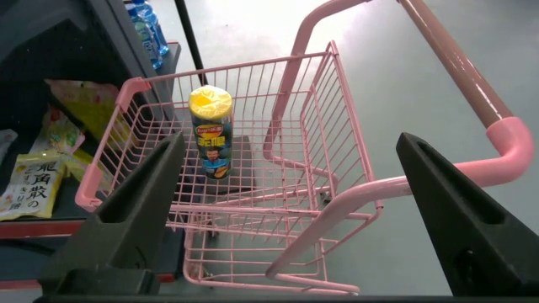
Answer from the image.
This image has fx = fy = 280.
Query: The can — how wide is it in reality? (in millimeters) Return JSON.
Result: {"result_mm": 62}
